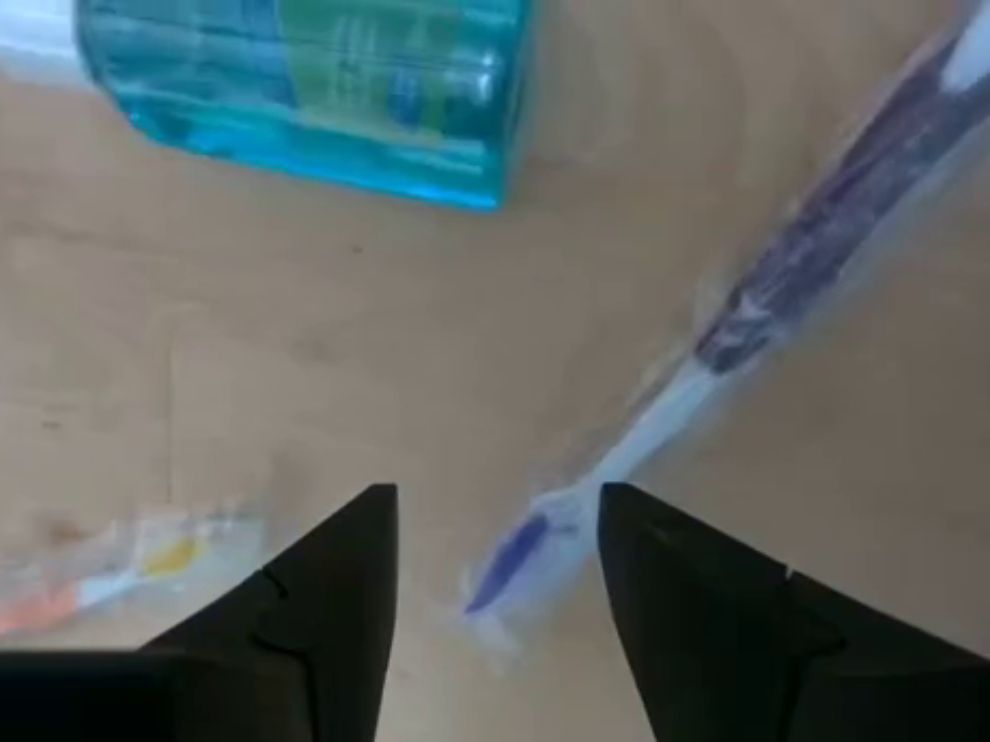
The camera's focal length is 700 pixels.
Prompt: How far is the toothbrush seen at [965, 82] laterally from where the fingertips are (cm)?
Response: 7 right

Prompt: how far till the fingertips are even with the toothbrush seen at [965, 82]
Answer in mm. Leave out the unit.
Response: 13

